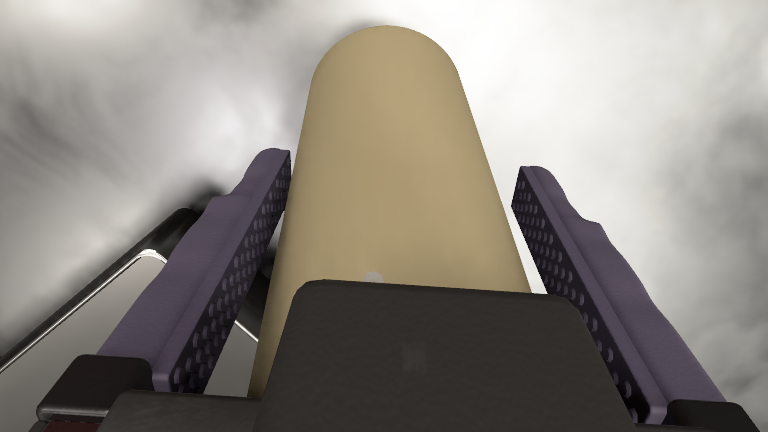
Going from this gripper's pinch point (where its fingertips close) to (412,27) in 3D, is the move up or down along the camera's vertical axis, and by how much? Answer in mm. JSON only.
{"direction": "up", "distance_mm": 75}

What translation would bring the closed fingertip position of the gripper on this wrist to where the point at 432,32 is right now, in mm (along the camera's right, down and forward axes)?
(16, -73, 52)

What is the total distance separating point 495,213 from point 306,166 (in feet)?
0.183

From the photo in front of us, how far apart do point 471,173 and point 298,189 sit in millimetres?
48

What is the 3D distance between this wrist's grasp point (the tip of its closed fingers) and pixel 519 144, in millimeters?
102

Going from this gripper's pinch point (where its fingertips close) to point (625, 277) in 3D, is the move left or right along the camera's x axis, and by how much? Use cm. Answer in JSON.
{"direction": "right", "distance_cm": 4.9}

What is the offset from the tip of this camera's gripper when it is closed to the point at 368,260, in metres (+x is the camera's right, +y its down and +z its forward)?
(-0.010, 0.023, -0.074)

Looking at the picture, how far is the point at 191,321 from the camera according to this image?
0.291ft

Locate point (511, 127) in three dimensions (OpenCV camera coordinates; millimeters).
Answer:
(66, -46, 240)

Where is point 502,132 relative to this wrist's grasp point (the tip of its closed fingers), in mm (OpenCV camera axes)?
(54, -30, 73)

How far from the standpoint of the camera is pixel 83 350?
11.68 inches

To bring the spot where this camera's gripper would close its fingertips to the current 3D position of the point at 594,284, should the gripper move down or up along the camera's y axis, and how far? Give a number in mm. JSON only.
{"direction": "down", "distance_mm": 29}

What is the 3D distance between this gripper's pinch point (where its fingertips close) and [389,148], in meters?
0.046

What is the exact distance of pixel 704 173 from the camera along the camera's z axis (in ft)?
0.827

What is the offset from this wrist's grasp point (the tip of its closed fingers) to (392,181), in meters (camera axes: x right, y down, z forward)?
(-0.005, 0.005, -0.056)

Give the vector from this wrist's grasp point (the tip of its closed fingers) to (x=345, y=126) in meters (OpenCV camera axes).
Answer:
(-0.018, -0.013, -0.031)

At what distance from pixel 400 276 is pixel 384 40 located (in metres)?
0.119

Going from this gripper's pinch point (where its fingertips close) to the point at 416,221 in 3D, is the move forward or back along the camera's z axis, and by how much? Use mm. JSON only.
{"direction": "back", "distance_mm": 66}

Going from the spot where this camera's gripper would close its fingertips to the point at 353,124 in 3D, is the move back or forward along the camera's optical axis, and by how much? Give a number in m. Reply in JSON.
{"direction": "back", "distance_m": 0.032}

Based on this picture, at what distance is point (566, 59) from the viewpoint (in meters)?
0.226
